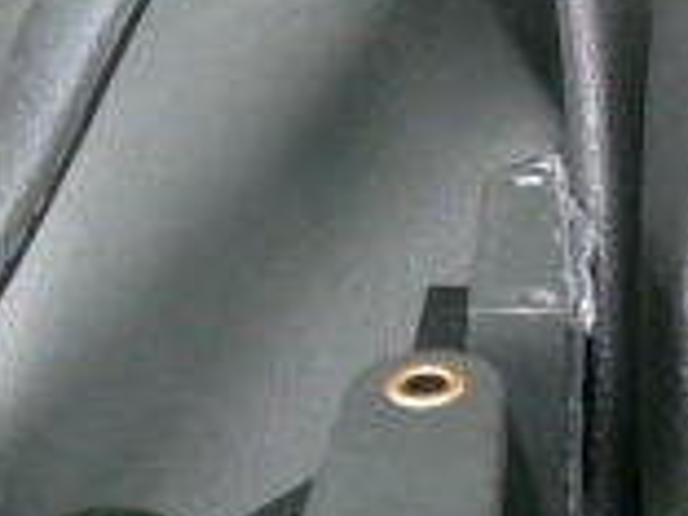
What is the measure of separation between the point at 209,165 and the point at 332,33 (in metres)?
0.035

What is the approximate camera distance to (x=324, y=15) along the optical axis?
0.628 feet

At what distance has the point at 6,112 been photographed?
129 millimetres

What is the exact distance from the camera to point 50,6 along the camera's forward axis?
0.127 meters

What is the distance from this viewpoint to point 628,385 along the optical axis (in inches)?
3.50

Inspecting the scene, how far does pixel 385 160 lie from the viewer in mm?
176

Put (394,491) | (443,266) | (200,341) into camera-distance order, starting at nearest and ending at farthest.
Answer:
(394,491), (443,266), (200,341)

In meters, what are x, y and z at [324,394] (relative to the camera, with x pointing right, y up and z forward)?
(-0.002, -0.021, 0.157)

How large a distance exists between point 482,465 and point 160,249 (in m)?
0.133

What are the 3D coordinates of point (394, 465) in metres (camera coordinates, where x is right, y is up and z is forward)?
(0.004, -0.014, 0.067)

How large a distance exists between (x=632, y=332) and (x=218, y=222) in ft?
0.362

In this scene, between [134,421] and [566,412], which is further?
[134,421]

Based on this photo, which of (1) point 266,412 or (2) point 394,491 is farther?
(1) point 266,412

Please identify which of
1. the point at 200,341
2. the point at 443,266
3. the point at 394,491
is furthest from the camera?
the point at 200,341

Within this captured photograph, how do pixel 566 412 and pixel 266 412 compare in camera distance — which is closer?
pixel 566 412

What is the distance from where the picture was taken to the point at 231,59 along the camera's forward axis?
19.8cm

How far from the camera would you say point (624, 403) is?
0.290 feet

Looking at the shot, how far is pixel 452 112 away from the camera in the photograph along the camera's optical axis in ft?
0.565

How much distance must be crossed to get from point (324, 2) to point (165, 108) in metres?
0.038

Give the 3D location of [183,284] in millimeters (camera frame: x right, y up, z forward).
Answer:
(-28, -4, 185)

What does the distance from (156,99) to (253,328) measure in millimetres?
55

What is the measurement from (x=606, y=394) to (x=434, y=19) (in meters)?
0.109

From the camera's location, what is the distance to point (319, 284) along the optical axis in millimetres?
172
